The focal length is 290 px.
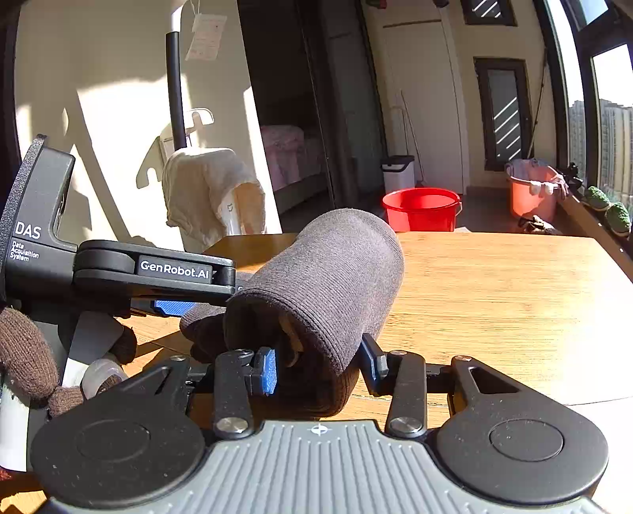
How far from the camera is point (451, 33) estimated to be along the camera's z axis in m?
1.616

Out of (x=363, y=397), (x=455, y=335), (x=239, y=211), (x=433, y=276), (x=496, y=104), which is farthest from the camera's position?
(x=496, y=104)

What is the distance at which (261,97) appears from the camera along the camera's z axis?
168.6 centimetres

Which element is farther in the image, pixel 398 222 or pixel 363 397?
pixel 398 222

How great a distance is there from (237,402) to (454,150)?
2.535 m

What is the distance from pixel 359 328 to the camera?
0.408ft

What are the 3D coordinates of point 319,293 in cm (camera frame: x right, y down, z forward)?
(0.0, 1.0, 12.1)

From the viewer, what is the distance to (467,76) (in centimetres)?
177.5

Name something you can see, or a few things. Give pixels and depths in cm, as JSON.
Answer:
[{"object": "sunlit wooden counter", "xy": [495, 293], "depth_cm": 23.9}, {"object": "dark grey knitted garment", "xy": [328, 269], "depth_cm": 13.3}]

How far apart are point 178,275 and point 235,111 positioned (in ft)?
2.998

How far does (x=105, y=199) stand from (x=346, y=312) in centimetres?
66.6

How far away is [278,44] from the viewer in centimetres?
139.1

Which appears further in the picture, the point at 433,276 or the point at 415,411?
the point at 433,276

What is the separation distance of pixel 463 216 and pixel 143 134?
6.233 ft

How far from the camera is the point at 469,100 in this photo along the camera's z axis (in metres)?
1.868

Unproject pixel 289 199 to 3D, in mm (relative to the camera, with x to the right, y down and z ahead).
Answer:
(-237, -536, 2249)

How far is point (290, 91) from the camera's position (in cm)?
165.8

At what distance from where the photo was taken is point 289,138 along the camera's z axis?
2070 mm
